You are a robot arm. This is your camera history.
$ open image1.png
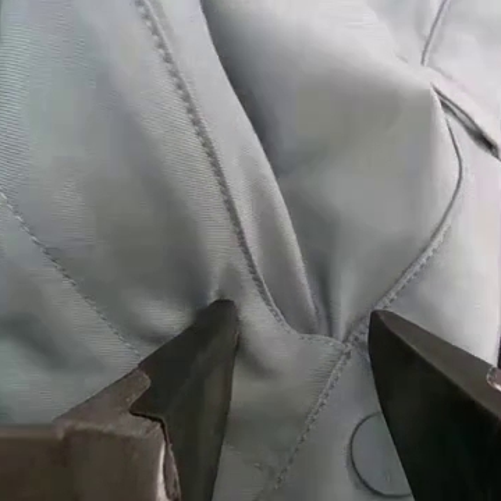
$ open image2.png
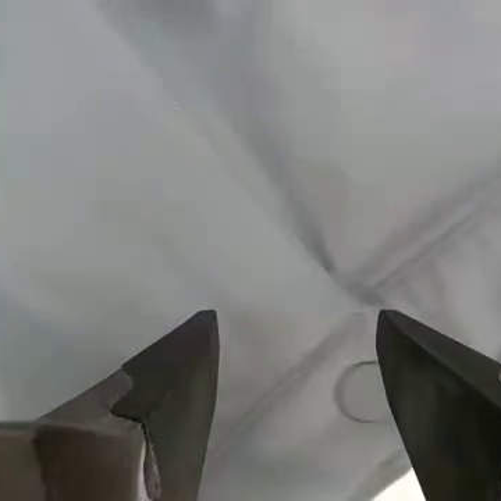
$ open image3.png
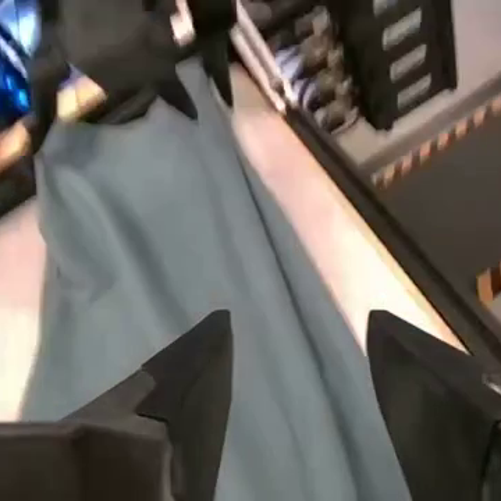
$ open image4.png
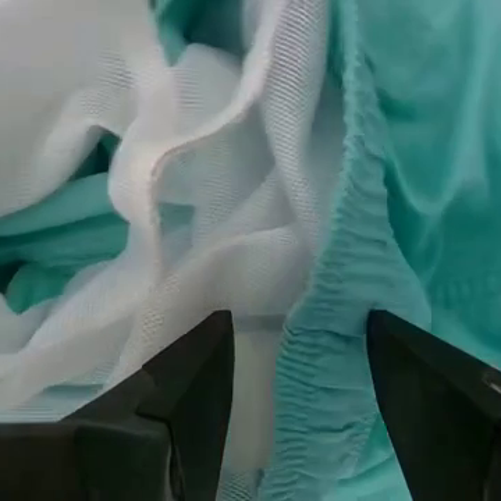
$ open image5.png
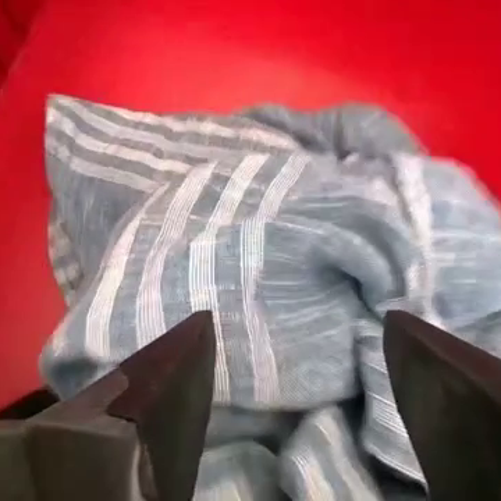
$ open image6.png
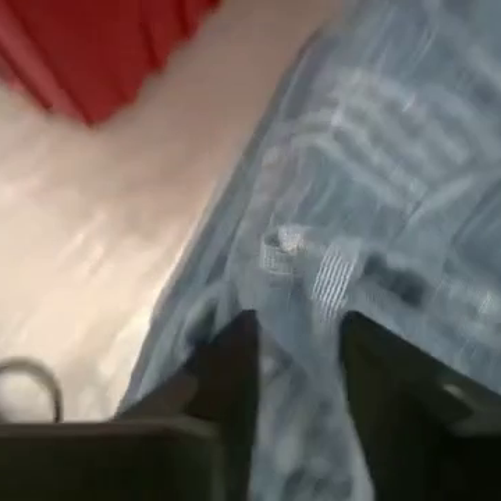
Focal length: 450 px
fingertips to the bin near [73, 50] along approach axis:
15.4 centimetres
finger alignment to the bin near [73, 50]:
left: 10.5 centimetres / up: 7.6 centimetres
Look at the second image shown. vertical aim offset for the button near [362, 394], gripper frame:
down: 4.4 centimetres
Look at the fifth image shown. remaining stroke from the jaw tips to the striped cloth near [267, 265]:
5.8 centimetres
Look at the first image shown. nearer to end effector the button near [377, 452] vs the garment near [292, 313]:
the garment
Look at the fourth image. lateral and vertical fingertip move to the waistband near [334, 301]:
right: 0.8 centimetres / up: 1.0 centimetres
